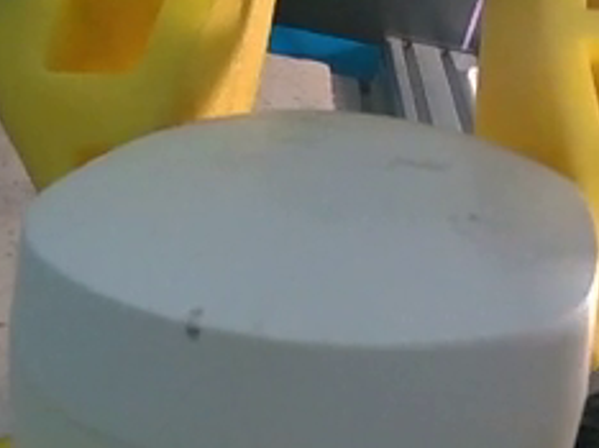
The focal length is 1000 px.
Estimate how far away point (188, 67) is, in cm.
9.2
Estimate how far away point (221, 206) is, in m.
0.067
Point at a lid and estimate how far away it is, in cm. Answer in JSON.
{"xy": [300, 295], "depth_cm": 5.5}
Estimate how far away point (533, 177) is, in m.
0.084
